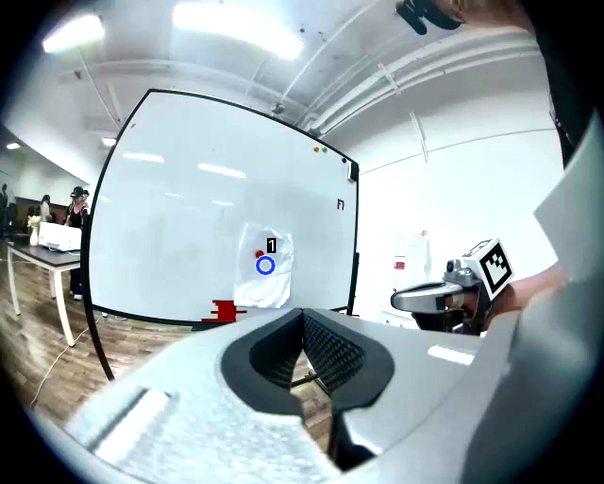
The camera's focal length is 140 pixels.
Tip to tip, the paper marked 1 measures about 0.30 metres.
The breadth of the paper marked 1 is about 0.21 metres.
